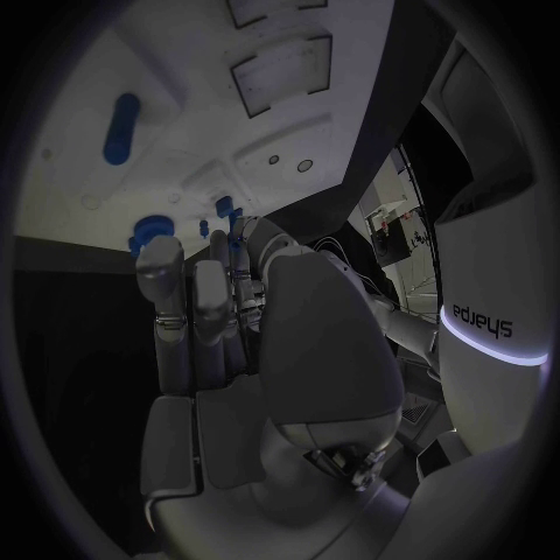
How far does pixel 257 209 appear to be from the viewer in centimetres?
26.6

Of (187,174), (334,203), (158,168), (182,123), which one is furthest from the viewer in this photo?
(334,203)

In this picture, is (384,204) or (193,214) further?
(384,204)

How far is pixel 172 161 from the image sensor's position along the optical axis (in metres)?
0.111

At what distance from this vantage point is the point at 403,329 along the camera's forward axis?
1.434 feet

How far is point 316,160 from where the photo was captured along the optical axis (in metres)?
0.186

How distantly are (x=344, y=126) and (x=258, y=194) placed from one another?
14.2cm

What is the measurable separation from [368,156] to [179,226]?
0.329 m

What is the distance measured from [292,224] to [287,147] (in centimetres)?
25.8

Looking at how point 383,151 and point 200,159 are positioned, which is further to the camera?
point 383,151

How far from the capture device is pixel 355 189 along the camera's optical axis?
32.6 cm

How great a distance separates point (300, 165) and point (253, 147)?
0.237 feet

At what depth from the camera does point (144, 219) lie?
15.6cm

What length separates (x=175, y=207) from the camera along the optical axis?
0.560 feet

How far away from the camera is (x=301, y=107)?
0.112 meters

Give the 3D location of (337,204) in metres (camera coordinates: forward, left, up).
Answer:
(0.385, -0.165, 0.162)

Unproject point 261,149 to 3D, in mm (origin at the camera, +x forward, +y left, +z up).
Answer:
(145, 15, 111)

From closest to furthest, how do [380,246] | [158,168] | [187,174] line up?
[158,168], [187,174], [380,246]

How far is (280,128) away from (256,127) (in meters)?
0.025

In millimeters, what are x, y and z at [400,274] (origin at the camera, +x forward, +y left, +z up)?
(3380, -3288, 108)

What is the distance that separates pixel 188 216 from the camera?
0.663ft

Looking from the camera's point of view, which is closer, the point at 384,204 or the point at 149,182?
the point at 149,182

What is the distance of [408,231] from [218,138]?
428.0 centimetres
